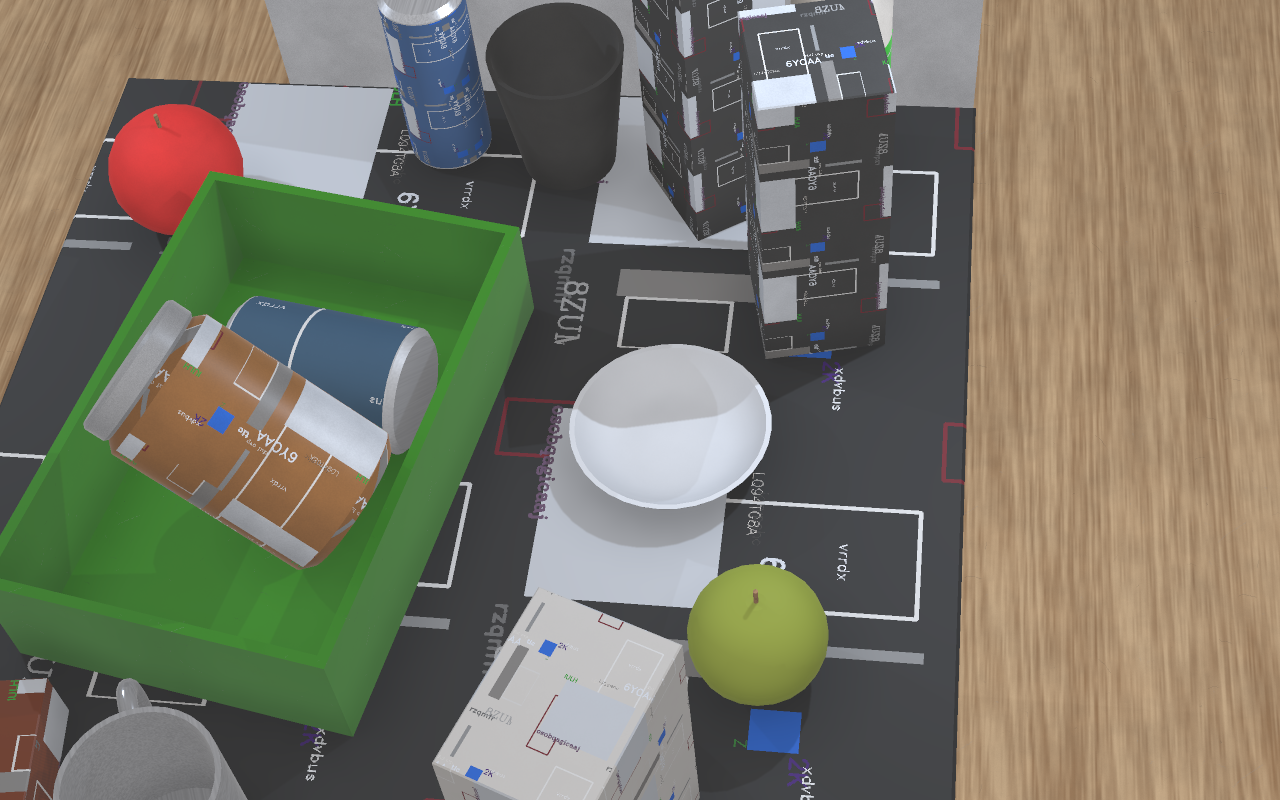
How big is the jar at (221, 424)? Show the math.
Actual span ≈ 13.7 cm
Opposite edges: (124, 361), (359, 514)
Span in the image = √((359 − 124)² + (514 − 361)²) = 280 px
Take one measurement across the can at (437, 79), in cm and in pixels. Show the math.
Actual span ≈ 5.2 cm
Opposite edges: (398, 88), (479, 71)
Span in the image = √((479 − 398)² + (88 − 71)²) = 83 px
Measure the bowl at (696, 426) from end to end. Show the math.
Actual span ≈ 11.4 cm
Opposite edges: (570, 426), (770, 426)
Span in the image = 770 − 570 = 200 px
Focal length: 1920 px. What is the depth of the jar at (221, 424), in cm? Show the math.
Depth = focal length × actual span / span in the image = 1920 × 13.7 / 280 = 93.9 cm
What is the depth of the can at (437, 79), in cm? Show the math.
Depth = focal length × actual span / span in the image = 1920 × 5.2 / 83 = 120.3 cm
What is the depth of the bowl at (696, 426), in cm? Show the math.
Depth = focal length × actual span / span in the image = 1920 × 11.4 / 200 = 109.4 cm
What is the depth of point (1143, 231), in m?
2.176
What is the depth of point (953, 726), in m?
0.994
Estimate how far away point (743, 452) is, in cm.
109.4
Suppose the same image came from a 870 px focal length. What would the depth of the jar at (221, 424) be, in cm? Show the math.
Depth = focal length × actual span / span in the image = 870 × 13.7 / 280 = 42.6 cm
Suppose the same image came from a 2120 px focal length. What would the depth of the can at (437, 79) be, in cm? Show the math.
Depth = focal length × actual span / span in the image = 2120 × 5.2 / 83 = 132.8 cm
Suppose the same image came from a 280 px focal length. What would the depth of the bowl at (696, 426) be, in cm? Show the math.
Depth = focal length × actual span / span in the image = 280 × 11.4 / 200 = 16.0 cm
